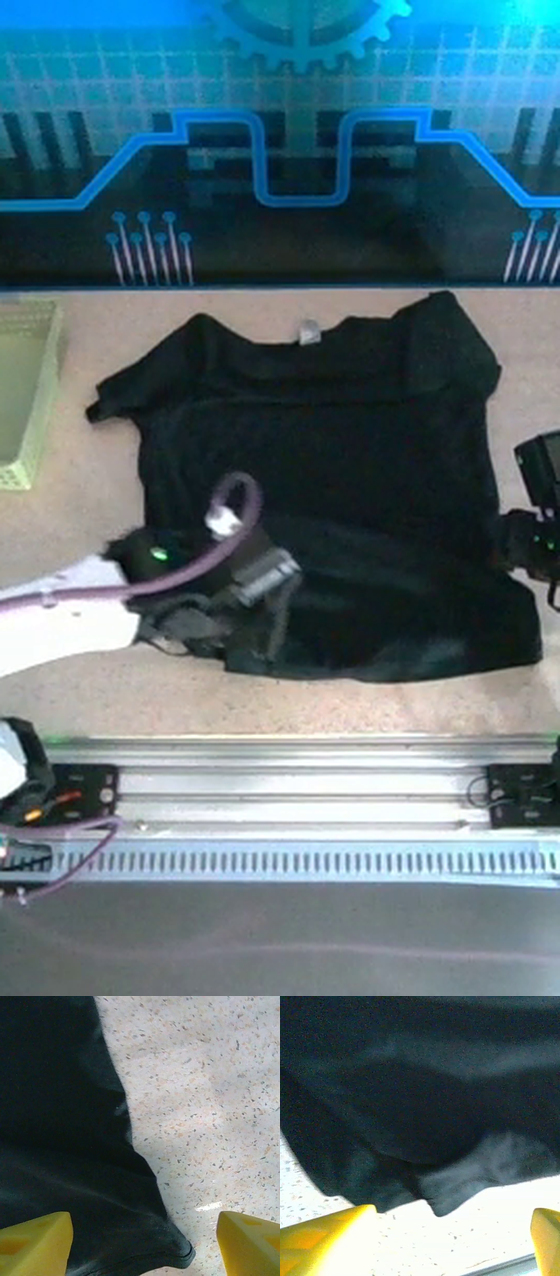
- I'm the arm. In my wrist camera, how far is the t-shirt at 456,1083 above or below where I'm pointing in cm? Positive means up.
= 2.9
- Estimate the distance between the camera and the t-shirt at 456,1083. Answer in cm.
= 17.5
